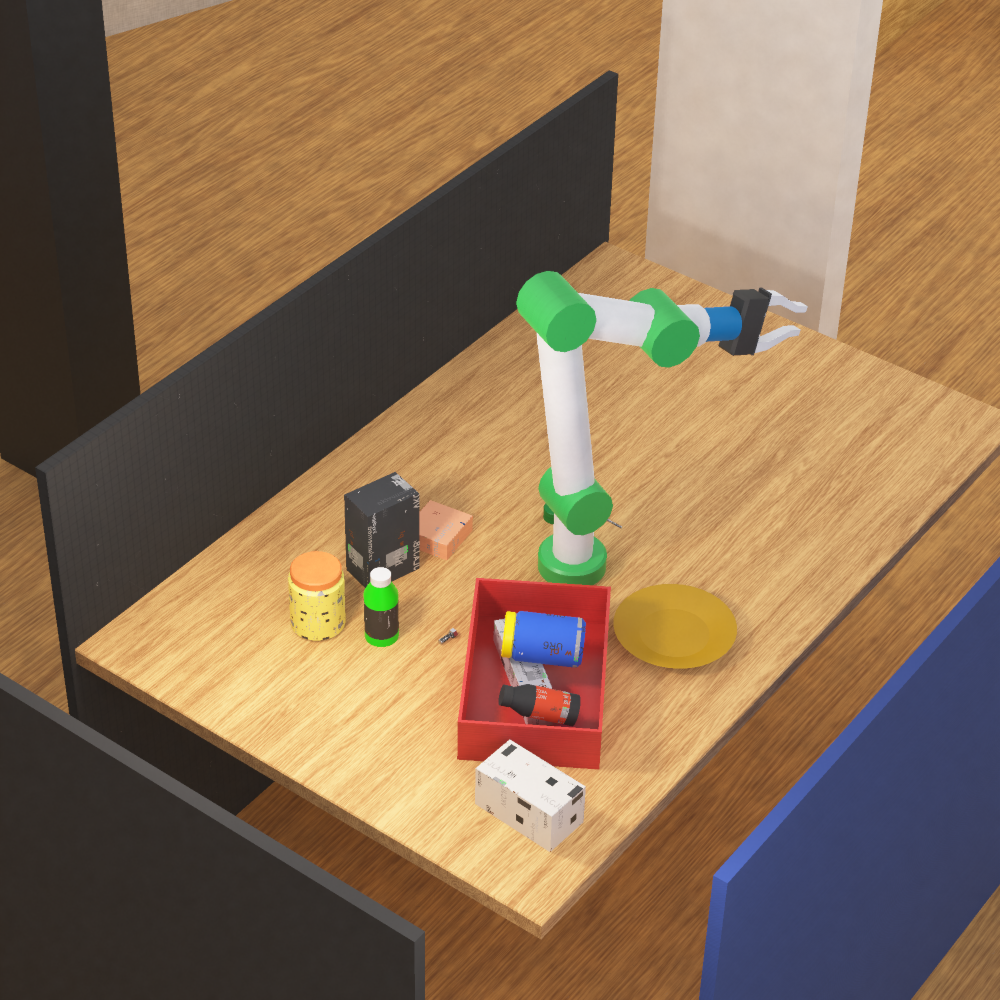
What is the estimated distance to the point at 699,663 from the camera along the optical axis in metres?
3.47

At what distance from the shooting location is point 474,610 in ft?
11.36

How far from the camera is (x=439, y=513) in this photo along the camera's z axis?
3695mm

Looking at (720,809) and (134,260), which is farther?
(134,260)

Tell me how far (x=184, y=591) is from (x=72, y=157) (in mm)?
1031

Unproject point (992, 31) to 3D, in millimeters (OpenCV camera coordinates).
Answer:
(1295, -1232, 6243)

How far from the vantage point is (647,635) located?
11.591ft

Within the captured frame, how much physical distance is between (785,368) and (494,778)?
1.15 metres

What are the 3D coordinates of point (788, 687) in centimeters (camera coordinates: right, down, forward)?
(52.9, 34.4, 435.1)

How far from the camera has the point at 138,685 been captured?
3.44 meters

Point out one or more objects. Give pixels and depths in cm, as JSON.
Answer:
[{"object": "box", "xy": [530, 795], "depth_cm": 319.0}]

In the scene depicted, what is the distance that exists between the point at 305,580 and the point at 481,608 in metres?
0.28

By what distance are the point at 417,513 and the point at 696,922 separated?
88.7 centimetres

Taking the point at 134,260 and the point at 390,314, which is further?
the point at 134,260

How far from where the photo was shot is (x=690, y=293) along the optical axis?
4.22 metres

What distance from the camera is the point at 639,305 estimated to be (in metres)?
3.35

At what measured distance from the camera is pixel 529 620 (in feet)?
11.12

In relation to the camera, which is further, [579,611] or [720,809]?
[720,809]
